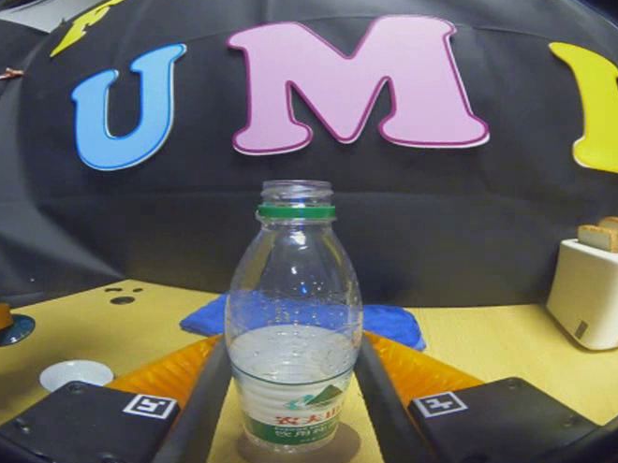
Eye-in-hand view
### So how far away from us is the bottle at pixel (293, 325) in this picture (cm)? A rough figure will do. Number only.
11

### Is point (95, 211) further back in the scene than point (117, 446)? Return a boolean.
true

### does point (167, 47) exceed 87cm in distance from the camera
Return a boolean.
false

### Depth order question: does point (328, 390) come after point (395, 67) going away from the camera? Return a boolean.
false

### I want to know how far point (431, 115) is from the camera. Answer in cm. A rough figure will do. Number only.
48

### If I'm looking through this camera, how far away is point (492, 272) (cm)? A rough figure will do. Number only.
53

